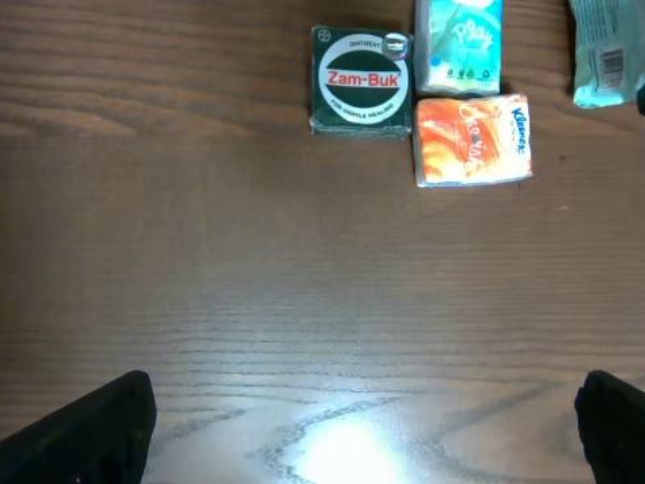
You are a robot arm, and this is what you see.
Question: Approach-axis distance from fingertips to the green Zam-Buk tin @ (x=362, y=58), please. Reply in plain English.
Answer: The remaining forward travel before the fingers are even with the green Zam-Buk tin @ (x=362, y=58) is 0.221 metres.

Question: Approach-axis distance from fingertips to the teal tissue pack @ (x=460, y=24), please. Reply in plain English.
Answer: The remaining forward travel before the fingers are even with the teal tissue pack @ (x=460, y=24) is 0.229 metres.

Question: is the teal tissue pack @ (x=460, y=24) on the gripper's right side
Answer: Yes

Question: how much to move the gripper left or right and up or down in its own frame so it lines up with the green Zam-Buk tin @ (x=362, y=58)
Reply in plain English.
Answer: In the gripper's frame, pointing the fingers straight at the green Zam-Buk tin @ (x=362, y=58) calls for a shift of 0.001 metres left and 0.056 metres up.

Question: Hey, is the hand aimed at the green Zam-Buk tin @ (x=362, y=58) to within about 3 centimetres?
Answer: No

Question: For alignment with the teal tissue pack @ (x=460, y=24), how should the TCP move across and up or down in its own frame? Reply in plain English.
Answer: The sideways and vertical offset from the gripper's axis to the teal tissue pack @ (x=460, y=24) is 0.060 metres right and 0.075 metres up.

